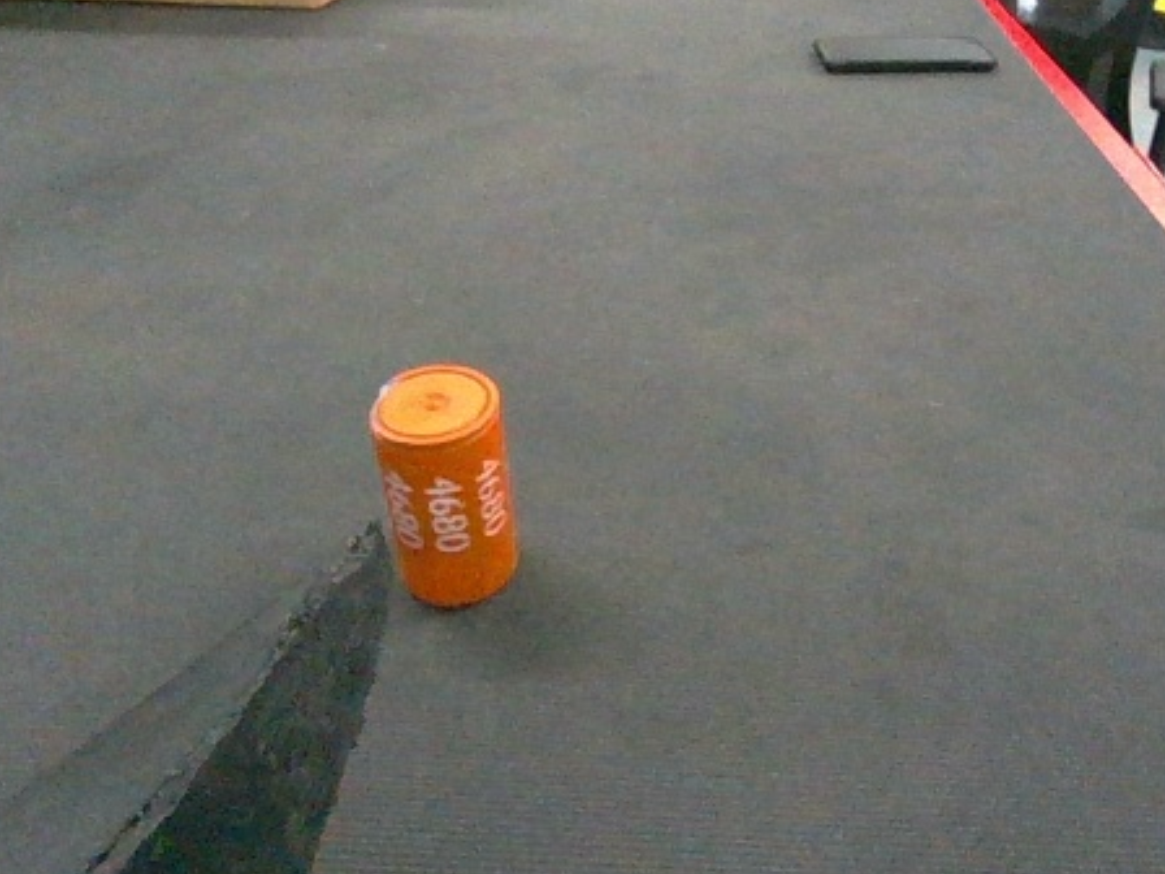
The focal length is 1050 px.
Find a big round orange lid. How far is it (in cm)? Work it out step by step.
Position in the image: (427, 407)
Opposite edges: (375, 404), (497, 404)
Span in pixels = 497 - 375 = 122 px
True span ≈ 4.3 cm
Distance from the camera = focal length * true span / span in pixels = 1050 * 4.3 / 122 = 37.0 cm
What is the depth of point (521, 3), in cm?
119.5
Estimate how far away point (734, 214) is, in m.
0.712
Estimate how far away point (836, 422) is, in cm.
50.0
